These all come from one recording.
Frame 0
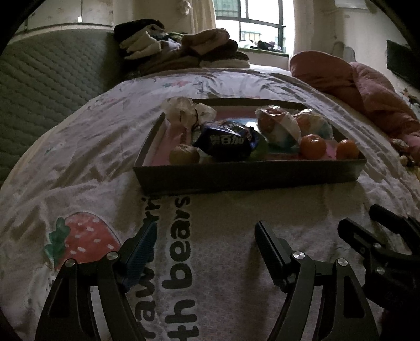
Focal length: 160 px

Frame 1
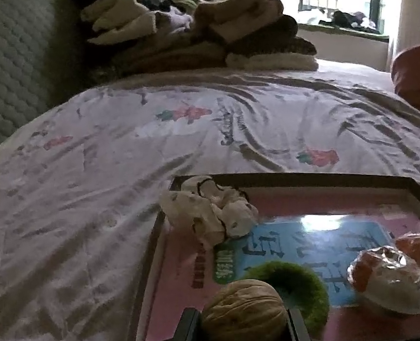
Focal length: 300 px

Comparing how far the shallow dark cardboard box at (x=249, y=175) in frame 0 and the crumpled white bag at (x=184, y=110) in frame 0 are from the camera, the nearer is the shallow dark cardboard box.
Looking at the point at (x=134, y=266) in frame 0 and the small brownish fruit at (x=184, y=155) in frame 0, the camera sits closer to the point at (x=134, y=266) in frame 0.
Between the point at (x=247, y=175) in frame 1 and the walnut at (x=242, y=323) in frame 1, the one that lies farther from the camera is the point at (x=247, y=175) in frame 1.
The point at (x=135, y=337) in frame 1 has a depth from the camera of 170 mm.
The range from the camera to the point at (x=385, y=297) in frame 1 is 159 mm.
